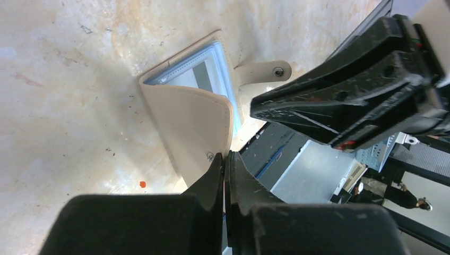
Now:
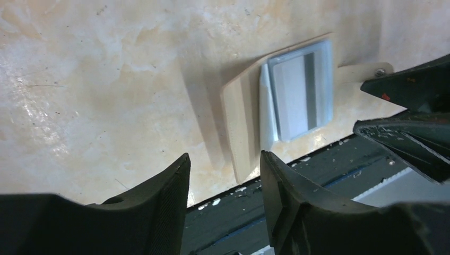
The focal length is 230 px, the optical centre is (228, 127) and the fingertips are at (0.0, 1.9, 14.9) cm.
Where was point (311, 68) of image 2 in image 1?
[206, 83]
